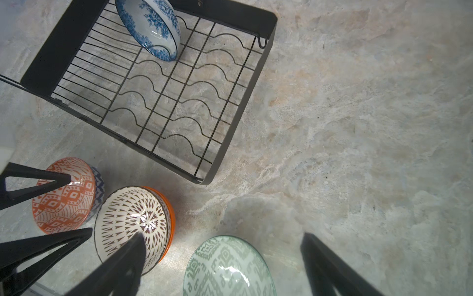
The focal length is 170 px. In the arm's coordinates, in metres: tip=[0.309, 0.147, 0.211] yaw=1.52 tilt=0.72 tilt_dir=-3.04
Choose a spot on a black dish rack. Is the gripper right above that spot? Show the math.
Black dish rack: pixel (170, 107)
Going straight down, the gripper lands at: (237, 208)
Error right in the picture ≈ -0.130 m
Error up in the picture ≈ 0.181 m
Picture right, in the arm's axes = (cos(yaw), sin(yaw)) = (cos(1.52), sin(1.52)) = (0.051, 0.999)
Picture up, in the arm's axes = (-sin(yaw), cos(yaw)) = (-0.999, 0.051)
Move = error right × picture right + error up × picture up = -0.130 × (0.051, 0.999) + 0.181 × (-0.999, 0.051) = (-0.187, -0.121) m
Goal = tip + move = (0.309, 0.147) + (-0.187, -0.121) = (0.122, 0.026) m
Distance to move = √((-0.187)² + (-0.121)²) = 0.223 m
Lined up (within 0.02 m)? 0.223 ≥ 0.02, so no
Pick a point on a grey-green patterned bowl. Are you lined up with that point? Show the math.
Grey-green patterned bowl: pixel (219, 276)
Going straight down, the gripper lands at: (237, 208)
Error right in the picture ≈ -0.027 m
Error up in the picture ≈ -0.086 m
Picture right, in the arm's axes = (cos(yaw), sin(yaw)) = (cos(1.52), sin(1.52)) = (0.051, 0.999)
Picture up, in the arm's axes = (-sin(yaw), cos(yaw)) = (-0.999, 0.051)
Move = error right × picture right + error up × picture up = -0.027 × (0.051, 0.999) + (-0.086) × (-0.999, 0.051) = (0.085, -0.031) m
Goal = tip + move = (0.309, 0.147) + (0.085, -0.031) = (0.394, 0.116) m
Distance to move = √(0.085² + (-0.031)²) = 0.090 m
Lined up (within 0.02 m)? 0.090 ≥ 0.02, so no
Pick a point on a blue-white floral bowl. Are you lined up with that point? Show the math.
Blue-white floral bowl: pixel (148, 17)
Going straight down, the gripper lands at: (237, 208)
Error right in the picture ≈ -0.161 m
Error up in the picture ≈ 0.333 m
Picture right, in the arm's axes = (cos(yaw), sin(yaw)) = (cos(1.52), sin(1.52)) = (0.051, 0.999)
Picture up, in the arm's axes = (-sin(yaw), cos(yaw)) = (-0.999, 0.051)
Move = error right × picture right + error up × picture up = -0.161 × (0.051, 0.999) + 0.333 × (-0.999, 0.051) = (-0.341, -0.144) m
Goal = tip + move = (0.309, 0.147) + (-0.341, -0.144) = (-0.032, 0.003) m
Distance to move = √((-0.341)² + (-0.144)²) = 0.370 m
Lined up (within 0.02 m)? 0.370 ≥ 0.02, so no
